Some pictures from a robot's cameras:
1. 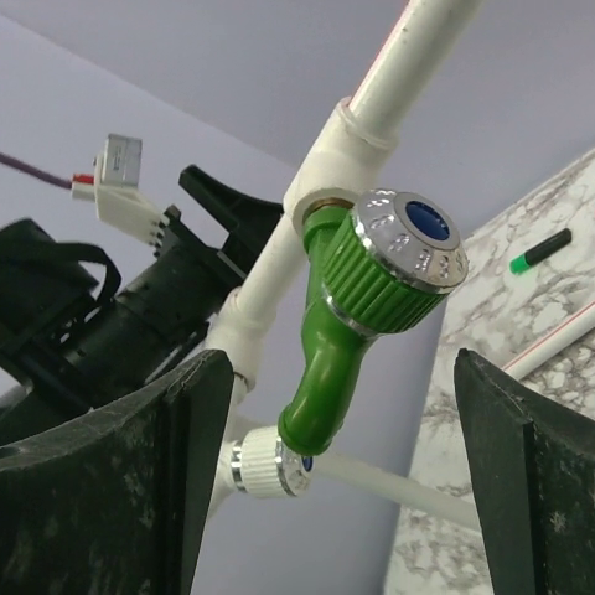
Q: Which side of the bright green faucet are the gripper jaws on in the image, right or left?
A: left
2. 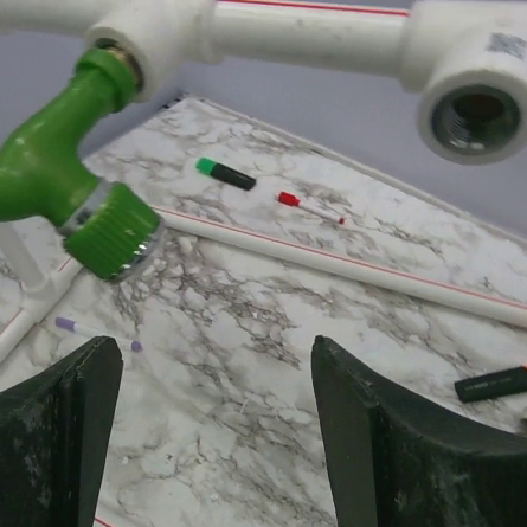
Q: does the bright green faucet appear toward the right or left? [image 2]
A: left
